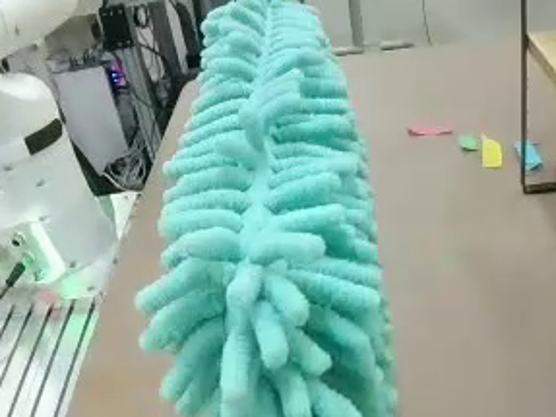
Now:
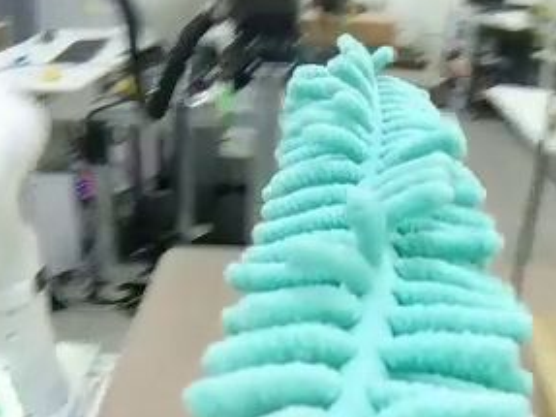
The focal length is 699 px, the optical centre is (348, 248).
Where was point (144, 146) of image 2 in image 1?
[169, 23]
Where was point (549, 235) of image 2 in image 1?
out of view
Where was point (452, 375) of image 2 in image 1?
moved
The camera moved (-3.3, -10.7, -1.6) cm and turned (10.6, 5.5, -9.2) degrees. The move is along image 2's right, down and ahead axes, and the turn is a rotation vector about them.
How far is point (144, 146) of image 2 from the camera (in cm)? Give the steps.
In image 1: (169, 23)
Lens distortion: too large to triangulate
Depth by eye ~ 242.4 cm
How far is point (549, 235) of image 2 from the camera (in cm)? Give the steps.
In image 1: out of view, so can't triangulate
Depth by eye ~ 314.1 cm
